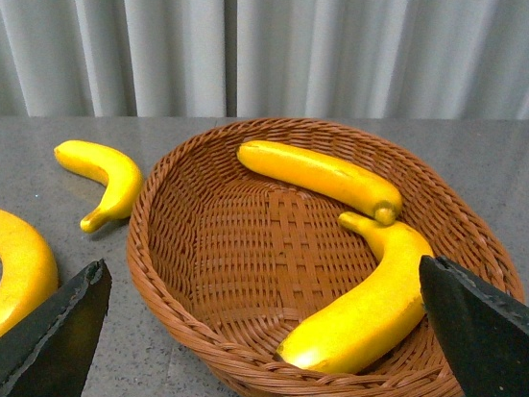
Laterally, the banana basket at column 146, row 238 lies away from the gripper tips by six centimetres left.
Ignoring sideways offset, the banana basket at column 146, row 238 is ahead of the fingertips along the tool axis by thirteen centimetres.
